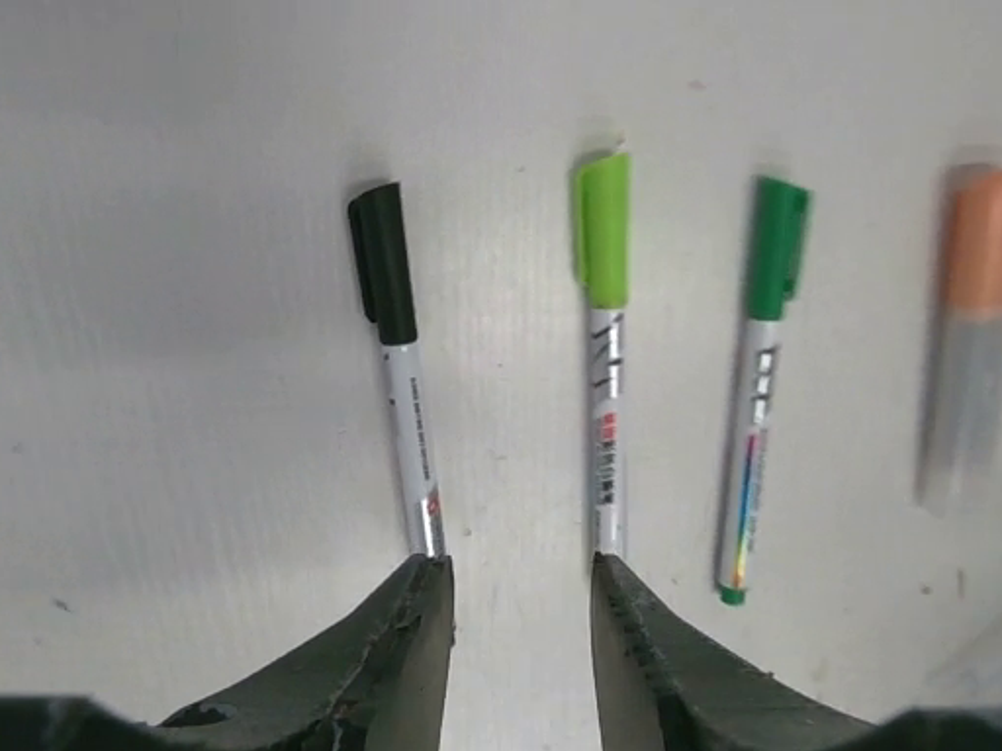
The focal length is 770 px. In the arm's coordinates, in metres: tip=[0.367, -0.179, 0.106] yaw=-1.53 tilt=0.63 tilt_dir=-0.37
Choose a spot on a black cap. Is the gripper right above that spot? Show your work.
Black cap: at (376, 225)
Spot straight below the gripper: (441, 448)
Offset right in the picture ≈ -0.016 m
Offset up in the picture ≈ 0.065 m
Picture right, in the arm's axes = (cos(yaw), sin(yaw)) = (cos(-1.53), sin(-1.53)) = (0.041, -0.999)
Picture up, in the arm's axes = (-sin(yaw), cos(yaw)) = (0.999, 0.041)
Move = offset right × picture right + offset up × picture up = -0.016 × (0.041, -0.999) + 0.065 × (0.999, 0.041) = (0.064, 0.019) m
New position = tip + move = (0.367, -0.179) + (0.064, 0.019) = (0.431, -0.160) m
Length of the move = √(0.064² + 0.019²) = 0.067 m
Lined up (within 0.02 m)? 0.067 ≥ 0.02, so no
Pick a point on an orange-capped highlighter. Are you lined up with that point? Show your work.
Orange-capped highlighter: at (995, 216)
Spot straight below the gripper: (441, 448)
Offset right in the picture ≈ 0.172 m
Offset up in the picture ≈ 0.068 m
Picture right, in the arm's axes = (cos(yaw), sin(yaw)) = (cos(-1.53), sin(-1.53)) = (0.041, -0.999)
Picture up, in the arm's axes = (-sin(yaw), cos(yaw)) = (0.999, 0.041)
Move = offset right × picture right + offset up × picture up = 0.172 × (0.041, -0.999) + 0.068 × (0.999, 0.041) = (0.075, -0.169) m
New position = tip + move = (0.367, -0.179) + (0.075, -0.169) = (0.442, -0.348) m
Length of the move = √(0.075² + (-0.169)²) = 0.185 m
Lined up (within 0.02 m)? 0.185 ≥ 0.02, so no
